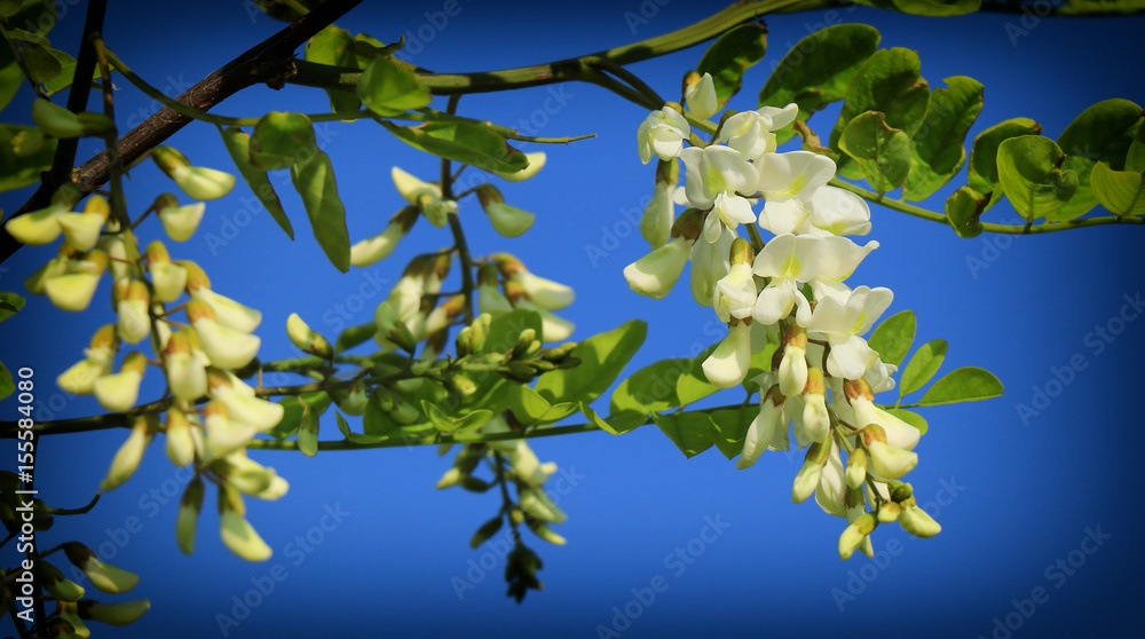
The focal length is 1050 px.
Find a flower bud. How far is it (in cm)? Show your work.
Pixel: (100, 569)
Endpoints: (62, 545), (131, 589)
Size in the image = √((131 − 62)² + (589 − 545)²) = 82 px
Real size ≈ 2.2 cm
Distance = focal length × real size ÷ size in the image = 1050 × 2.2 ÷ 82 = 28.2 cm
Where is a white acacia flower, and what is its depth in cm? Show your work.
Pixel: (719, 187)
Endpoints: (705, 147), (734, 230)
Size in the image = √((734 − 705)² + (230 − 147)²) = 88 px
Real size ≈ 2.1 cm
Distance = focal length × real size ÷ size in the image = 1050 × 2.1 ÷ 88 = 25.1 cm
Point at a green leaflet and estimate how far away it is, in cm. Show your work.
Pixel: (462, 144)
Endpoints: (381, 124), (528, 160)
Size in the image = √((528 − 381)² + (160 − 124)²) = 151 px
Real size ≈ 3.7 cm
Distance = focal length × real size ÷ size in the image = 1050 × 3.7 ÷ 151 = 25.7 cm
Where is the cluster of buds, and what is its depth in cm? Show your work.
Pixel: (782, 300)
Endpoints: (686, 84), (916, 534)
Size in the image = √((916 − 686)² + (534 − 84)²) = 505 px
Real size ≈ 12.0 cm
Distance = focal length × real size ÷ size in the image = 1050 × 12.0 ÷ 505 = 25.0 cm
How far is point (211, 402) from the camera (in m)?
0.223
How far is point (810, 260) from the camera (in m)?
0.242
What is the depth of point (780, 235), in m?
0.241
